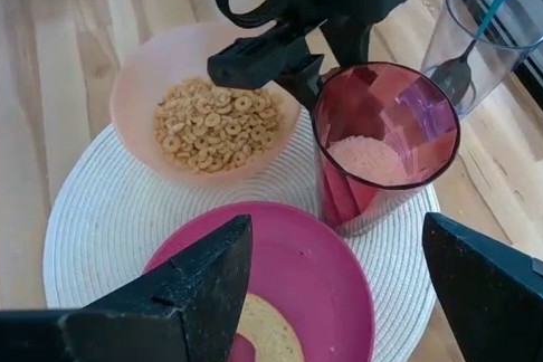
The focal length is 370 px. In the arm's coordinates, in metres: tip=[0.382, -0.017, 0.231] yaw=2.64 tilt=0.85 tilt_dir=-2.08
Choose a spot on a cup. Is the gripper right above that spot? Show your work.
Cup: pixel (382, 107)
Spot straight below the gripper: (324, 319)
Gap right in the picture ≈ 0.040 m
Gap up in the picture ≈ 0.135 m
Picture right, in the arm's axes = (cos(yaw), sin(yaw)) = (cos(2.64), sin(2.64)) = (-0.877, 0.481)
Picture up, in the arm's axes = (-sin(yaw), cos(yaw)) = (-0.481, -0.877)
Move = gap right × picture right + gap up × picture up = 0.040 × (-0.877, 0.481) + 0.135 × (-0.481, -0.877) = (-0.100, -0.099) m
Goal = tip + move = (0.382, -0.017) + (-0.100, -0.099) = (0.282, -0.116) m
Distance to move = √((-0.100)² + (-0.099)²) = 0.141 m
Lined up (within 0.02 m)? 0.141 ≥ 0.02, so no
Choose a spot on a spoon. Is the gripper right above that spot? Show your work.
Spoon: pixel (451, 74)
Spot straight below the gripper: (324, 319)
Gap right in the picture ≈ 0.110 m
Gap up in the picture ≈ 0.192 m
Picture right, in the arm's axes = (cos(yaw), sin(yaw)) = (cos(2.64), sin(2.64)) = (-0.877, 0.481)
Picture up, in the arm's axes = (-sin(yaw), cos(yaw)) = (-0.481, -0.877)
Move = gap right × picture right + gap up × picture up = 0.110 × (-0.877, 0.481) + 0.192 × (-0.481, -0.877) = (-0.189, -0.115) m
Goal = tip + move = (0.382, -0.017) + (-0.189, -0.115) = (0.193, -0.132) m
Distance to move = √((-0.189)² + (-0.115)²) = 0.221 m
Lined up (within 0.02 m)? 0.221 ≥ 0.02, so no
